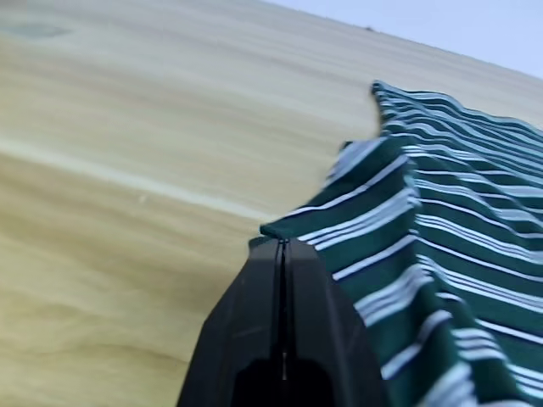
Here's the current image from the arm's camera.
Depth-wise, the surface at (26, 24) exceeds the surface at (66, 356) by 17.8 centimeters.
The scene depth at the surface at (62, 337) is 9.4 centimeters.
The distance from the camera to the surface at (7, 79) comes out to 19.4 centimeters.
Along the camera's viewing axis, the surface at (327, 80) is 31.3 centimeters out.
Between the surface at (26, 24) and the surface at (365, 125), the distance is 37.9 centimeters.
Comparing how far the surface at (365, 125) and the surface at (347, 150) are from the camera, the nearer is the surface at (347, 150).
